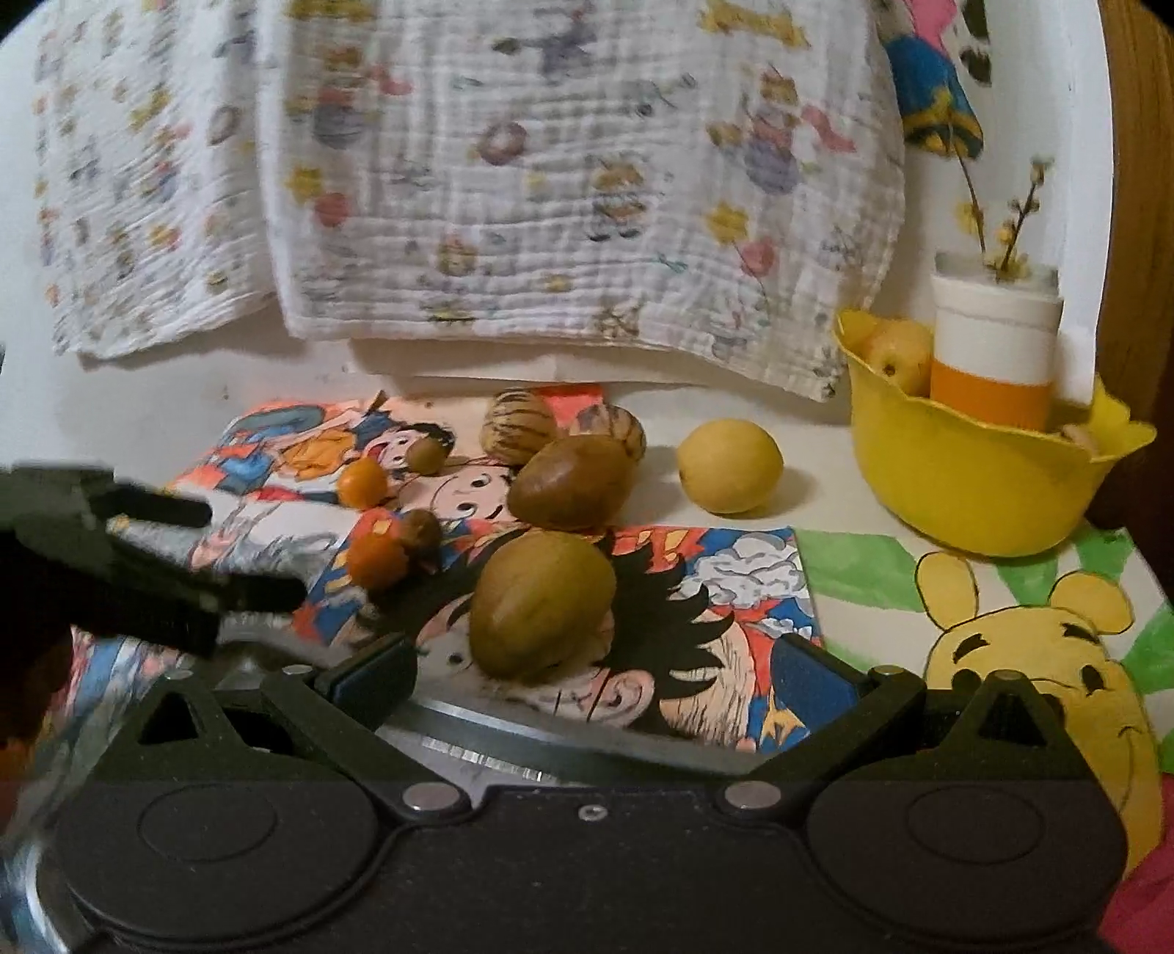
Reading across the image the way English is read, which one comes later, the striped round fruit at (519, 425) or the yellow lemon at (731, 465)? The yellow lemon.
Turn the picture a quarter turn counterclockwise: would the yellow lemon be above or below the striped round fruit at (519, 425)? Above.
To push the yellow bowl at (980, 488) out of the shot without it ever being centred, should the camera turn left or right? Left.
